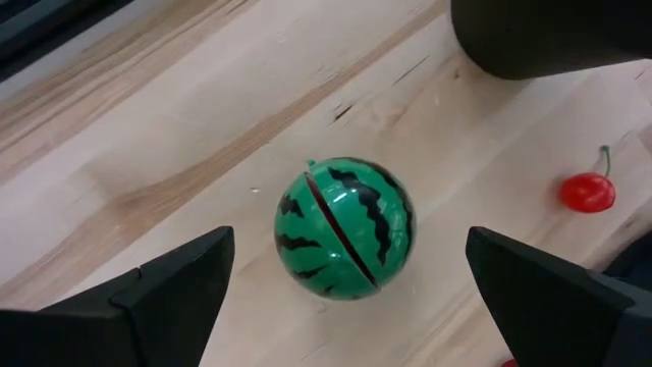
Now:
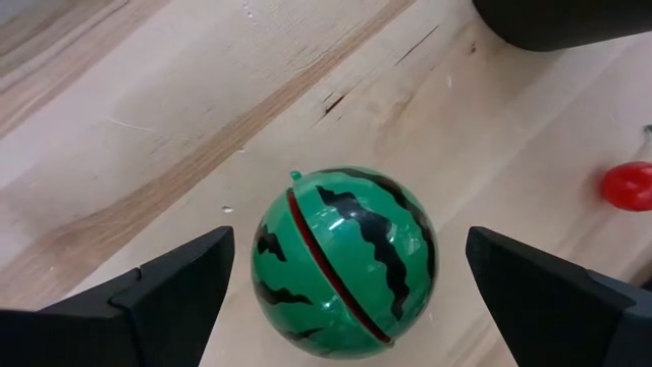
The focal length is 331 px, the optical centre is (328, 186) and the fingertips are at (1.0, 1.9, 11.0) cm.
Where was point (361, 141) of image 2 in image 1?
[363, 142]
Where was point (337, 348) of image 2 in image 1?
[337, 284]
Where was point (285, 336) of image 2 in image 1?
[299, 276]
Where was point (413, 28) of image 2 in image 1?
[408, 56]
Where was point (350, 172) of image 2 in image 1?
[353, 159]
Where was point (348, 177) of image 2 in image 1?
[352, 163]
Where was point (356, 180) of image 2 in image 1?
[357, 165]
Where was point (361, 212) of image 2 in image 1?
[359, 186]
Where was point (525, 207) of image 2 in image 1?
[497, 205]
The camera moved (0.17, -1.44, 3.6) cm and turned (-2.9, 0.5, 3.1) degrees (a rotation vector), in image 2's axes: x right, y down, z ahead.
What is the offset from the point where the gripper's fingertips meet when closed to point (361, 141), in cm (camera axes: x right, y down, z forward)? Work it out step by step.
Match in image 1: (363, 142)
Lens distortion: small
Corrected for the turn = (363, 142) rotated by (2.9, -0.5, -3.1) degrees = (357, 123)
Parallax in y = 123 - 141 = -18 px
Pixels from centre = 123 - 186 = -63 px
Depth = (focal length * move down - pixels from centre * move ahead) / parallax = (331 * (-1.44) - (-63) * 3.6) / (-18) = (-476.64 - (-226.8)) / (-18) = -249.84 / (-18) = 13.9 cm
Right of the camera = (x - centre x) * depth / focal length = (361 - 328) * 13.9 / 331 = 1.4 cm
Down from the camera = (y - centre y) * depth / focal length = (141 - 186) * 13.9 / 331 = -1.9 cm
From the fingertips = (right, down, depth) - fingertips = (1.4, -1.9, 13.9) - (1.0, 1.9, 11.0) = (0.4, -3.8, 2.9) cm
Would closing now pinch that exact spot? no
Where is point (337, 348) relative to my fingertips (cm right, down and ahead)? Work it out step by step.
Match in image 1: (337, 284)
Lens distortion: small
Corrected for the turn = (337, 284) rotated by (2.9, -0.5, -3.1) degrees = (339, 265)
Parallax in y = 265 - 348 = -83 px
Pixels from centre = 265 - 186 = 79 px
Depth = (focal length * move down - pixels from centre * move ahead) / parallax = (331 * (-1.44) - 79 * 3.6) / (-83) = (-476.64 - 284.4) / (-83) = -761.04 / (-83) = 9.2 cm
Right of the camera = (x - centre x) * depth / focal length = (337 - 328) * 9.2 / 331 = 0.3 cm
Down from the camera = (y - centre y) * depth / focal length = (348 - 186) * 9.2 / 331 = 4.5 cm
From the fingertips = (right, down, depth) - fingertips = (0.3, 4.5, 9.2) - (1.0, 1.9, 11.0) = (-0.7, 2.6, -1.8) cm
Would closing now pinch that exact spot? no
